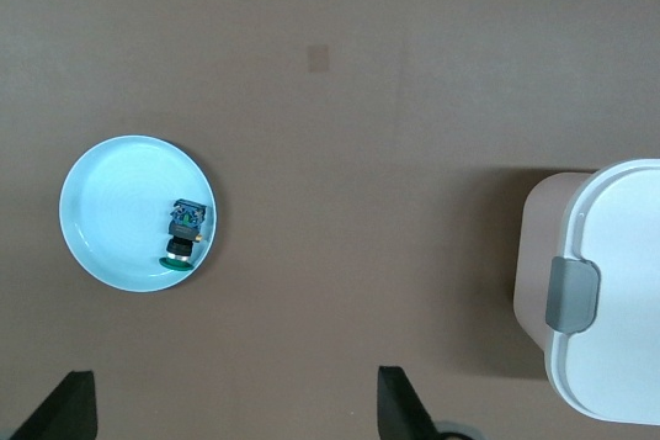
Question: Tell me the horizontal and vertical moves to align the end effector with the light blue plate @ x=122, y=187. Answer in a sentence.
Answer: Move the gripper 6.5 in left and 1.5 in up.

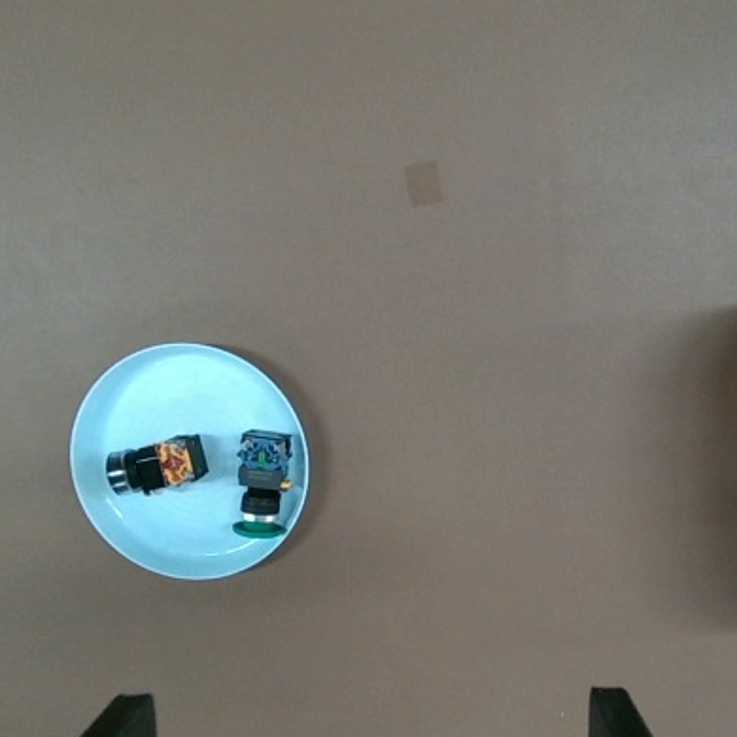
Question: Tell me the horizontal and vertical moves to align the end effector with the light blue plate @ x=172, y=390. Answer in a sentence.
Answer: Move the gripper 7.2 in left and 2.2 in up.

